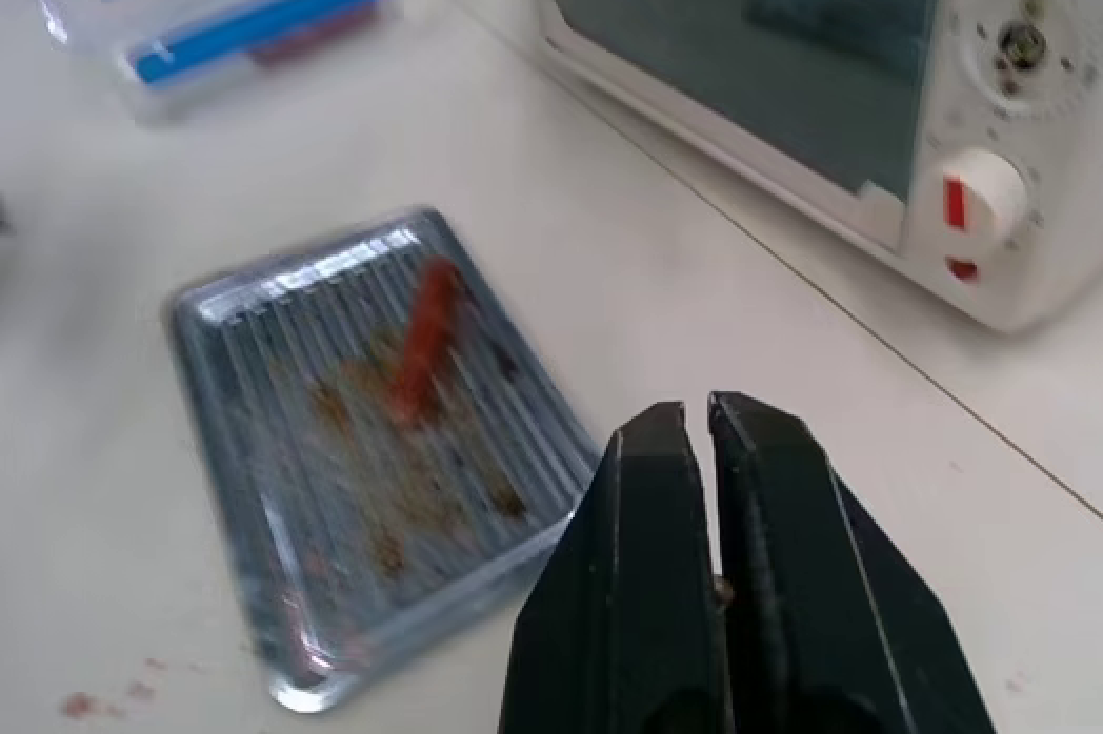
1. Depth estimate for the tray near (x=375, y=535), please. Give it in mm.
328 mm
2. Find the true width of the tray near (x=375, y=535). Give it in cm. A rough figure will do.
14 cm
